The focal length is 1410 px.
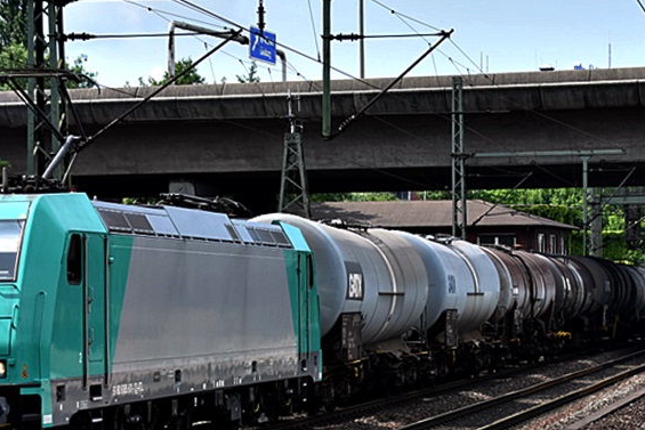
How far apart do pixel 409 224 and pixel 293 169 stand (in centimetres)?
3410

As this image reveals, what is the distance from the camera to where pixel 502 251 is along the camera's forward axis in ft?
124

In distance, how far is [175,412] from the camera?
58.7 ft

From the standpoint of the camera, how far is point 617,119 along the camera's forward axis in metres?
42.9

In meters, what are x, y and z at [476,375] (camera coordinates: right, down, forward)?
(3.89, 4.07, 35.47)

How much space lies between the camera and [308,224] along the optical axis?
78.1 ft

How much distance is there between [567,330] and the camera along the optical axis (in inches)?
1869

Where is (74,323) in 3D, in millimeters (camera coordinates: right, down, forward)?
(-2613, 1143, 14758)

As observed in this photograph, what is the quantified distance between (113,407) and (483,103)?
91.5ft

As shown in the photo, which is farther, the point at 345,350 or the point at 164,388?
the point at 345,350

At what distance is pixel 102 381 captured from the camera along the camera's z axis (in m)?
15.4

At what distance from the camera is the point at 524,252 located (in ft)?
133

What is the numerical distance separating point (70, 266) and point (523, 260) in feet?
82.5

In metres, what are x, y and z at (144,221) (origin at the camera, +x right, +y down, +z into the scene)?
(-2.12, 0.08, 16.72)

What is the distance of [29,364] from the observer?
13923 mm

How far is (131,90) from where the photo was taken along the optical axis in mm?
43247

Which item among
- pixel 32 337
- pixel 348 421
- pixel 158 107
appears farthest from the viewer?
pixel 158 107

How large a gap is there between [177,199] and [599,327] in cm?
3285

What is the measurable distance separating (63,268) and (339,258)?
32.3 ft

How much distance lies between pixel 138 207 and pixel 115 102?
2682 centimetres

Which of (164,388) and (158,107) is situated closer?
(164,388)

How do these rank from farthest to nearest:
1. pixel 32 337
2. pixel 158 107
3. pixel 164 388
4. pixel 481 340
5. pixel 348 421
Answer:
pixel 158 107
pixel 481 340
pixel 348 421
pixel 164 388
pixel 32 337

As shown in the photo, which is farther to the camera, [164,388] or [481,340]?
[481,340]
